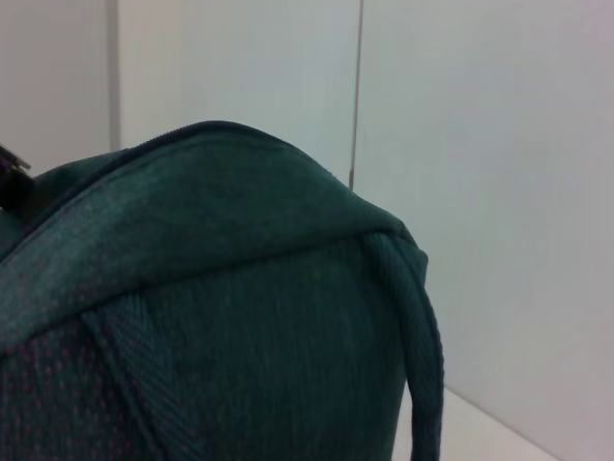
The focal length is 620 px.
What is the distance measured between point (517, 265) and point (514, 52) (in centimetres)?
13.1

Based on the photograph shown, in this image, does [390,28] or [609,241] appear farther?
[390,28]

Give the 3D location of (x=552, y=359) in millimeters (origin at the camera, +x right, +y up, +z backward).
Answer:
(151, -80, -387)

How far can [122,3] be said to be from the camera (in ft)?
3.23

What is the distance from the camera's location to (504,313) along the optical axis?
41.2cm

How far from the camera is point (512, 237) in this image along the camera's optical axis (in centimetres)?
39.7

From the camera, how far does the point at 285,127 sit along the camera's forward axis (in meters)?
0.60

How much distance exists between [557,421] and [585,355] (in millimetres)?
52

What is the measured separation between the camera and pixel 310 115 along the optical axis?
56.4cm

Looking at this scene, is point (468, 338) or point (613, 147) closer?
point (613, 147)

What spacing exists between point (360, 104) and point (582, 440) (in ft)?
0.94

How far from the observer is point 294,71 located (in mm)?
576

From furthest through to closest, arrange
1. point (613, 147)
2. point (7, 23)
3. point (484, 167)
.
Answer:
point (7, 23), point (484, 167), point (613, 147)

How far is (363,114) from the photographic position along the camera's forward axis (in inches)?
19.70

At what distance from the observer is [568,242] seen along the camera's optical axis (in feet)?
1.19

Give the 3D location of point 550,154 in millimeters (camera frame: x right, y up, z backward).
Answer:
(142, 44, -364)

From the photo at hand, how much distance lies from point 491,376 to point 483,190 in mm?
130

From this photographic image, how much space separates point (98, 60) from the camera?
1.21 meters

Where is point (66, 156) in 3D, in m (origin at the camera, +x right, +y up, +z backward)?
(-0.474, 0.146, -1.260)

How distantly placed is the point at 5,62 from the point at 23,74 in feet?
0.11

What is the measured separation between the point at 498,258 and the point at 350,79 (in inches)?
7.71

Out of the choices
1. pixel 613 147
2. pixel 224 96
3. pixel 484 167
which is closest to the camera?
pixel 613 147

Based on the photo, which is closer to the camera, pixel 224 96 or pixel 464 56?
pixel 464 56
